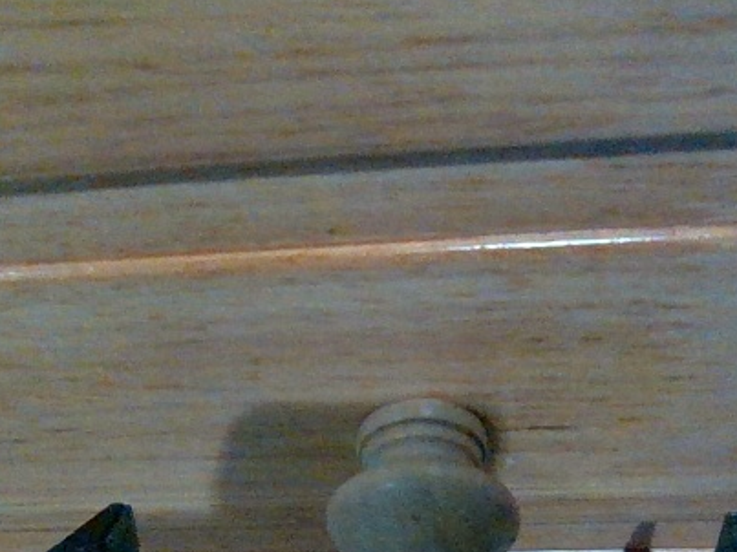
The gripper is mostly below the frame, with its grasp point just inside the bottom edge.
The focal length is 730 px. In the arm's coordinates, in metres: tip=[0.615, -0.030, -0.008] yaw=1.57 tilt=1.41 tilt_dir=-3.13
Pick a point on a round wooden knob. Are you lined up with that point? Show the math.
Round wooden knob: at (423, 514)
Spot straight below the gripper: (423, 536)
Offset right in the image: about 0.000 m
Offset up in the image: about -0.009 m (measured in the arm's xy plane; from this camera angle, the point appears above the landing spot)
Image right, in the arm's axes = (cos(yaw), sin(yaw)) = (cos(1.57), sin(1.57)) = (0.001, 1.000)
Image up, in the arm's axes = (-sin(yaw), cos(yaw)) = (-1.000, 0.001)
Move = offset right * image right + offset up * image up = 0.000 * (0.001, 1.000) + (-0.009) * (-1.000, 0.001) = (0.009, 0.000) m
Goal = tip + move = (0.615, -0.030) + (0.009, 0.000) = (0.624, -0.030) m
Length of the move = sqrt(0.009^2 + 0.000^2) = 0.009 m
Lined up (within 0.02 m)? 0.009 < 0.02, so yes
